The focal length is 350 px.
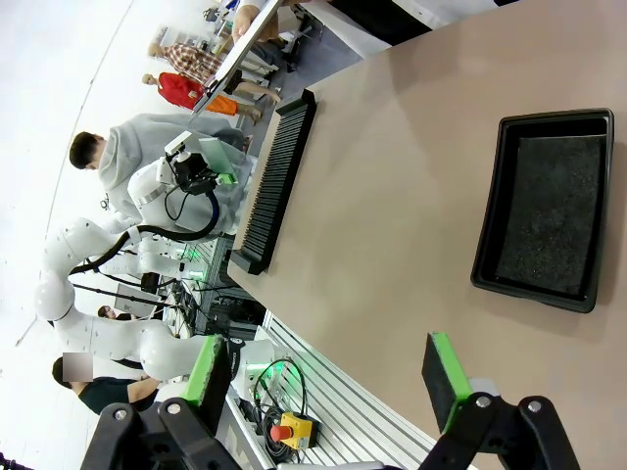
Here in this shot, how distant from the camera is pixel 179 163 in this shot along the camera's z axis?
80.4 centimetres

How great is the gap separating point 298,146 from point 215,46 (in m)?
4.355

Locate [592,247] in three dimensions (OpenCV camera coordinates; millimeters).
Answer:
(245, 4, 244)

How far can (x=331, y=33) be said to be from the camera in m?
3.323

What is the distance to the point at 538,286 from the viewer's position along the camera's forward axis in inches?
11.33

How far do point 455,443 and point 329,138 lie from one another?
72.8 cm

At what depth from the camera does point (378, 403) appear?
64.5 cm

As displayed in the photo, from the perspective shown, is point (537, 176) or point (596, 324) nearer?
point (596, 324)

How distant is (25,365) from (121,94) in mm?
3679

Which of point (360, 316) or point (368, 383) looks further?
point (360, 316)

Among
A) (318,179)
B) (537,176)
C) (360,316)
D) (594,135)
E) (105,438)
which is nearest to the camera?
(105,438)

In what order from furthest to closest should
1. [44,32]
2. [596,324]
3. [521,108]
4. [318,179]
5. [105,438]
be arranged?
[44,32] > [318,179] > [521,108] > [596,324] > [105,438]

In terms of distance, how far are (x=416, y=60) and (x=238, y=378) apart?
0.926 metres

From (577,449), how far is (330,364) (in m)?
0.645

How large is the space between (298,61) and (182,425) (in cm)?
447.7

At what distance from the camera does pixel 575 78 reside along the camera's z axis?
11.09 inches

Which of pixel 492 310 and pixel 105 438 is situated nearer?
pixel 105 438

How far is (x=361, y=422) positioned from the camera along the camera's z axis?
65.8 cm

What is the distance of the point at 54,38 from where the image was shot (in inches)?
127.18

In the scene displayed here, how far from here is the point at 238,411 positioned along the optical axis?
1.057 meters

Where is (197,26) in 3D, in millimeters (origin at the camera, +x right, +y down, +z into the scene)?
(-1651, -3019, 4111)

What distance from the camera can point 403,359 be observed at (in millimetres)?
422

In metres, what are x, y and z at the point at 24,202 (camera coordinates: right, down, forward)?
(-3.954, -0.545, 3.618)
